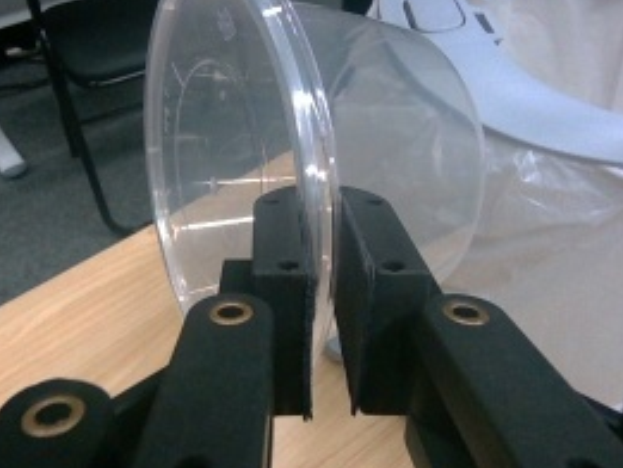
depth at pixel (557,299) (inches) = 8
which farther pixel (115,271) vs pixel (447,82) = pixel (115,271)
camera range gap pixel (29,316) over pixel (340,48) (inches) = 9
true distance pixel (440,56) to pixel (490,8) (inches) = 6
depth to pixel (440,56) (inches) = 7
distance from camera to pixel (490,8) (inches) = 12
